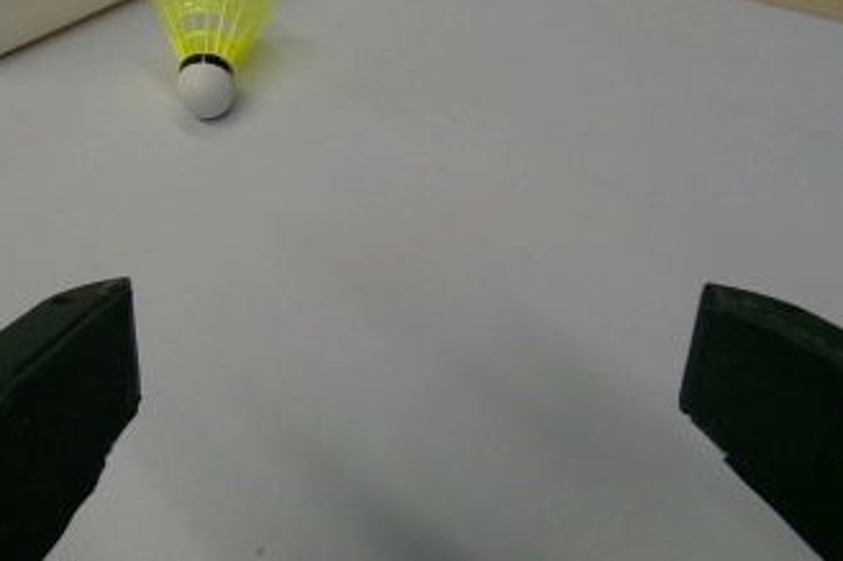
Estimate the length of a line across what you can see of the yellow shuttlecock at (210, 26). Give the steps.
Real size ≈ 5.5 cm
Edge pixels: (169, 40), (267, 8)
Size in the image = √((267 - 169)² + (40 - 8)²) = 103 px
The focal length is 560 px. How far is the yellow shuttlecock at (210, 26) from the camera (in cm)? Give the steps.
Depth = focal length × real size / size in the image = 560 × 5.5 / 103 = 29.9 cm
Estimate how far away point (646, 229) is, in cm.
21.2
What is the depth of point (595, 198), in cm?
22.5
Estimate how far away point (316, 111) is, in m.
0.276
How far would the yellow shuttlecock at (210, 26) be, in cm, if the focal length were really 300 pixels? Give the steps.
Depth = focal length × real size / size in the image = 300 × 5.5 / 103 = 16.0 cm
